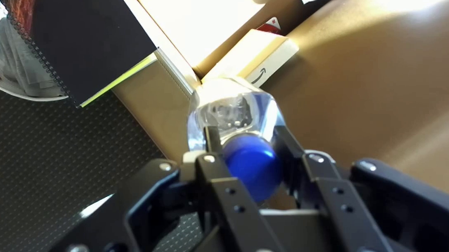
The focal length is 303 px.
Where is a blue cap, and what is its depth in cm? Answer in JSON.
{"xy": [252, 165], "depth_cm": 15.1}
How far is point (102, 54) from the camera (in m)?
0.42
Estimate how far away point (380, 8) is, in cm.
43.3
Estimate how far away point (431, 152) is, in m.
0.30
